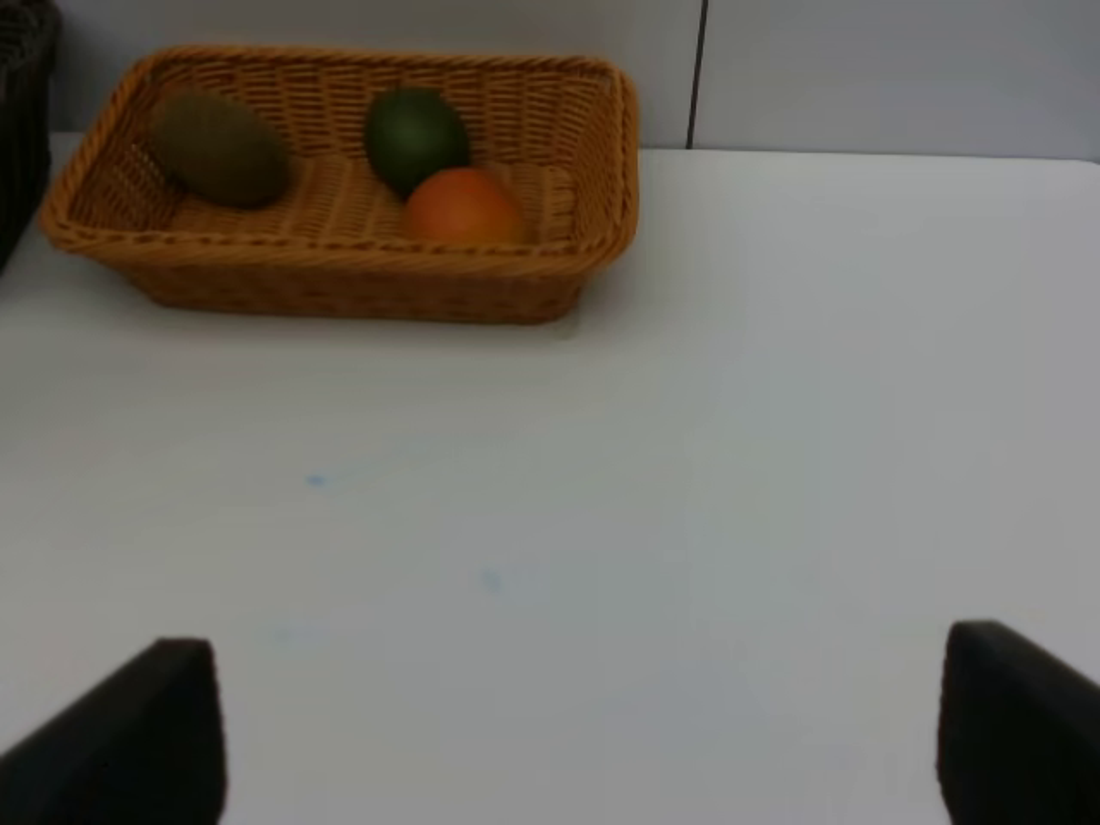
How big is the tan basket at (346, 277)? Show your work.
Actual span ≈ 29.7 cm
Edges: (58, 175), (637, 193)
Span in pixels = √((637 - 58)² + (193 - 175)²) = 579 px
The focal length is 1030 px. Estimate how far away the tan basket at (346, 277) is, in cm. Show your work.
Distance from the camera = focal length × actual span / span in pixels = 1030 × 29.7 / 579 = 52.8 cm
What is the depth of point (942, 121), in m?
0.648
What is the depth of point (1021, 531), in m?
0.461
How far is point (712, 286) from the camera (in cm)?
58.0
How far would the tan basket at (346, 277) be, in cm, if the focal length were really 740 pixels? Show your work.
Distance from the camera = focal length × actual span / span in pixels = 740 × 29.7 / 579 = 38.0 cm
